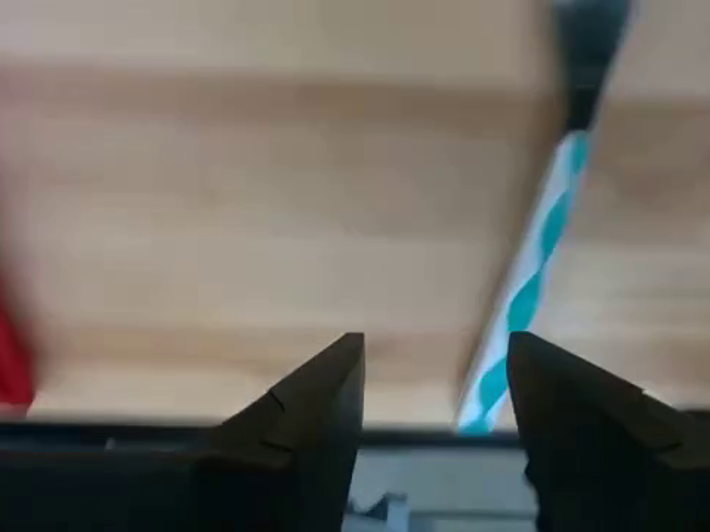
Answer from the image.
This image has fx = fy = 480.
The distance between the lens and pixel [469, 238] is 13.7 cm.
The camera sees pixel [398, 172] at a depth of 12.3 cm.
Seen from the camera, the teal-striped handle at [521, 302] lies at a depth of 14.8 cm.
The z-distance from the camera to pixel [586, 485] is 6.8 cm.
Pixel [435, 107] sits 11.1 cm from the camera.
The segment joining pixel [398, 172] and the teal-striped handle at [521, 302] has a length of 6.0 cm.
